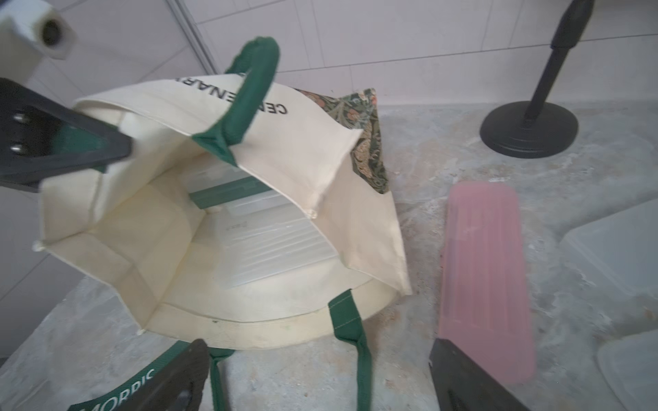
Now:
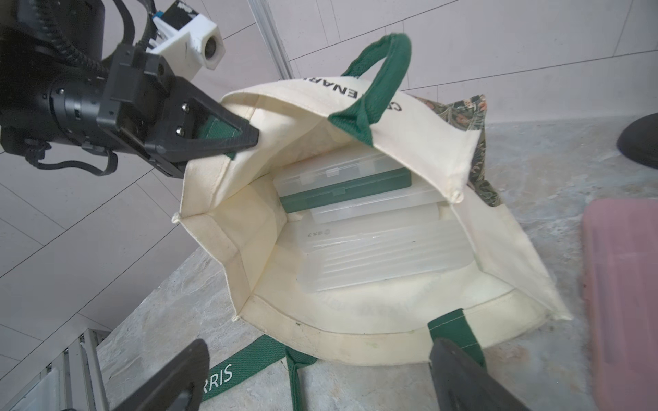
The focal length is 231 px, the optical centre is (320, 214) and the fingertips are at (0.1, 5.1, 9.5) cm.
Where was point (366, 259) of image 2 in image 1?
[279, 250]
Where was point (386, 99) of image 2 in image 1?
[246, 119]
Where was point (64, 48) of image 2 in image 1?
out of view
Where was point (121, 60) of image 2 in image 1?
out of view
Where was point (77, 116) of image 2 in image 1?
out of view
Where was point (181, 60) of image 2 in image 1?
[10, 51]
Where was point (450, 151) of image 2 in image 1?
[330, 155]
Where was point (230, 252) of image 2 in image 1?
[121, 269]
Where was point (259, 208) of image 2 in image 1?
[163, 209]
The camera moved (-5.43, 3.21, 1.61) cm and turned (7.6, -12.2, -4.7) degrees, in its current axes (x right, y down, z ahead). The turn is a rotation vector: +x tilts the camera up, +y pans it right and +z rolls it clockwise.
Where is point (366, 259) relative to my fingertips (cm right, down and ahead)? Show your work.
Match in image 1: (279, 250)
Lens distortion: small
Without the rotation = (279, 250) rotated by (-7.6, 12.2, 4.7) degrees = (324, 280)
Disparity in x = 324 - 366 = -42 px
Pixels from centre = 324 - 320 = 4 px
Depth = (focal length * move right - pixels from centre * move ahead) / disparity = (231 * (-5.43) - 4 * 1.61) / (-42) = (-1254.33 - 6.44) / (-42) = -1260.77 / (-42) = 30.0 cm
Right of the camera: about 6.0 cm
Down from the camera: about 5.4 cm
Offset = (right, down, depth) - fingertips = (6.0, 5.4, 30.0) - (0.1, 5.1, 9.5) = (5.9, 0.3, 20.5) cm
Would closing now pinch that exact spot? no
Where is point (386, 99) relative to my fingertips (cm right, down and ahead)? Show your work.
Match in image 1: (246, 119)
Lens distortion: small
Without the rotation = (246, 119) rotated by (-7.6, 12.2, 4.7) degrees = (306, 153)
Disparity in x = 306 - 386 = -80 px
Pixels from centre = 306 - 320 = -14 px
Depth = (focal length * move right - pixels from centre * move ahead) / disparity = (231 * (-5.43) - (-14) * 1.61) / (-80) = (-1254.33 - (-22.54)) / (-80) = -1231.79 / (-80) = 15.4 cm
Right of the camera: about 4.4 cm
Down from the camera: about -7.2 cm
Offset = (right, down, depth) - fingertips = (4.4, -7.2, 15.4) - (0.1, 5.1, 9.5) = (4.3, -12.3, 5.9) cm
Would closing now pinch that exact spot? no
